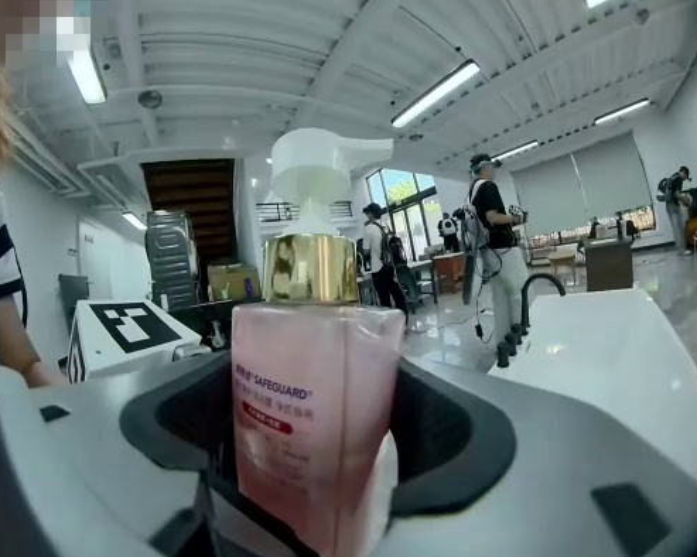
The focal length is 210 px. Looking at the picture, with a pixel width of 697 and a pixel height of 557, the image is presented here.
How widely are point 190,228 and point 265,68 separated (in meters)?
1.924

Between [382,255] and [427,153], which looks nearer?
[382,255]

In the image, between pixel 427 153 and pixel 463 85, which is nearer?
pixel 463 85

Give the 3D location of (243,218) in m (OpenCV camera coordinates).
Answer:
(-1.420, -0.811, 2.598)

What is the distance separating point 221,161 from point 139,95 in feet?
5.182

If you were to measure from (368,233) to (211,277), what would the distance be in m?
1.874

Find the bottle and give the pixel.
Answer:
[315,421]

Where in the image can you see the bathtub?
[608,337]

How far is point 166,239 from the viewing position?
1.818 meters

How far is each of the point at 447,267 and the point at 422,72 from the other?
3294 mm

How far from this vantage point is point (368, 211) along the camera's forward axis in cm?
260.3

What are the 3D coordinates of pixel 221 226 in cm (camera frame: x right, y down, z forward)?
(-216.0, -85.7, 314.8)

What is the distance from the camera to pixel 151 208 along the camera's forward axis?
2.116 meters

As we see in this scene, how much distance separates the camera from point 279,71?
1286 mm

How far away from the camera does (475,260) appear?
156.6 centimetres

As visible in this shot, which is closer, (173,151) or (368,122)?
(173,151)

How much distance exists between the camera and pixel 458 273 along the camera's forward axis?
4.121 metres

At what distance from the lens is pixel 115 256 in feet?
8.540

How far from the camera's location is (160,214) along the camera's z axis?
1756mm
